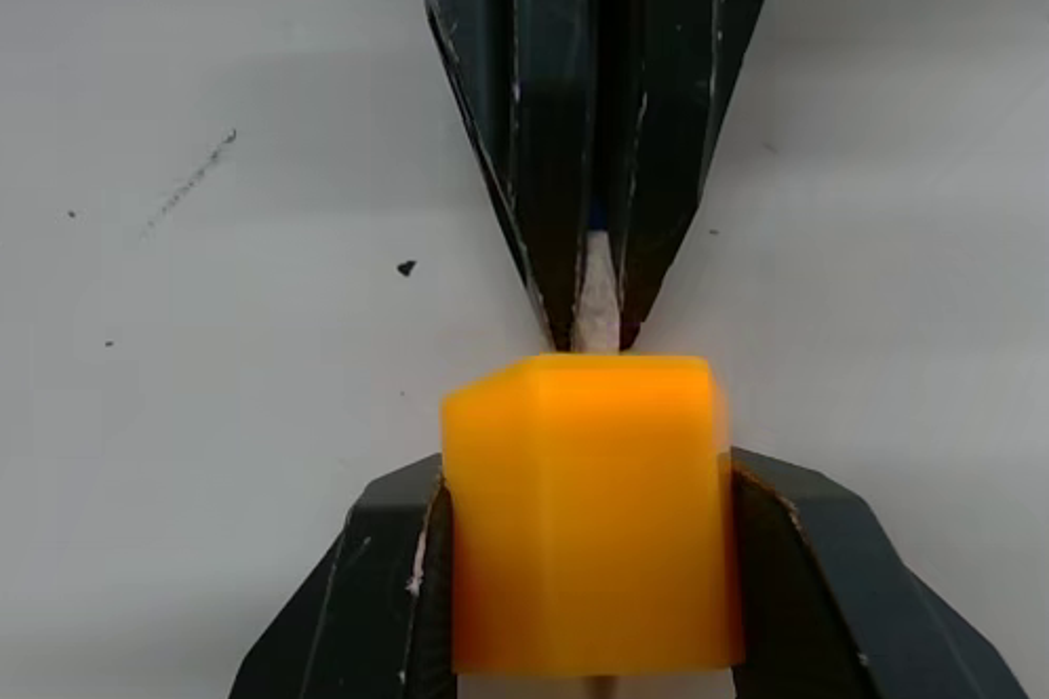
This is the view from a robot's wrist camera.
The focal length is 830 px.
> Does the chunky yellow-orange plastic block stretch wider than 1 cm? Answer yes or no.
yes
